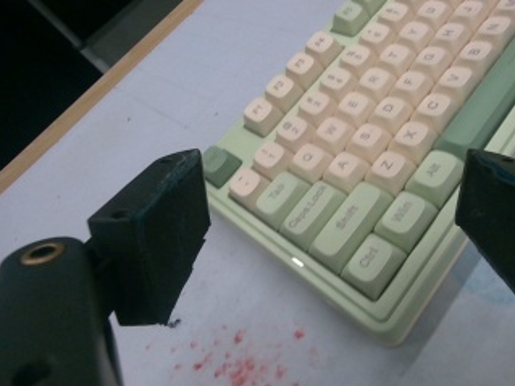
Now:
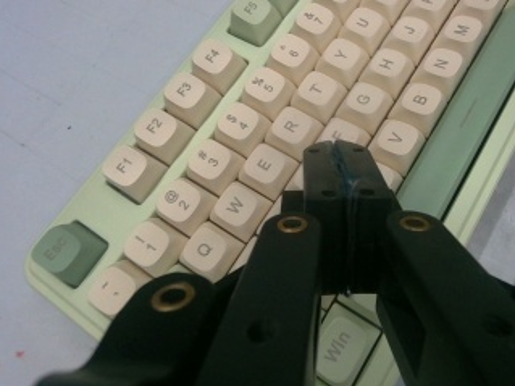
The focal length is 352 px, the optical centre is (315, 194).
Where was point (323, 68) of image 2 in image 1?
[399, 41]
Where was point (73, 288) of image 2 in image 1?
[218, 188]
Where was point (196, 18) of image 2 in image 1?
[307, 37]
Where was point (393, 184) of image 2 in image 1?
[450, 110]
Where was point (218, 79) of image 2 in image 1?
[323, 57]
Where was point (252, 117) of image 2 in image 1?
[346, 75]
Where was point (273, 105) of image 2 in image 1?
[361, 67]
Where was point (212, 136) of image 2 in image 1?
[317, 88]
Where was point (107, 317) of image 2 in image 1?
[239, 201]
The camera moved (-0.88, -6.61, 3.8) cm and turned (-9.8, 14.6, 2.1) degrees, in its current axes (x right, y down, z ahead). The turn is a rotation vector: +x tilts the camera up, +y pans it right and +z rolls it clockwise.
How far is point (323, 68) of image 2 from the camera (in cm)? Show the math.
Same point in image 1: (399, 41)
Lens distortion: small
With the camera's turn undone = (399, 41) rotated by (9.8, -14.6, -2.1) degrees = (304, -33)
Parallax in y = -33 - 68 = -101 px
Pixels from centre = -33 - 194 = -227 px
Depth = (focal length × move down - pixels from centre × move ahead) / parallax = (352 × (-6.61) - (-227) × 3.8) / (-101) = (-2326.72 - (-862.6)) / (-101) = -1464.12 / (-101) = 14.5 cm
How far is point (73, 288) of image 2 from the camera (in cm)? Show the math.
Same point in image 1: (218, 188)
Lens distortion: small
With the camera's turn undone = (218, 188) rotated by (9.8, -14.6, -2.1) degrees = (107, 128)
Parallax in y = 128 - 288 = -160 px
Pixels from centre = 128 - 194 = -66 px
Depth = (focal length × move down - pixels from centre × move ahead) / parallax = (352 × (-6.61) - (-66) × 3.8) / (-160) = (-2326.72 - (-250.8)) / (-160) = -2075.92 / (-160) = 13.0 cm
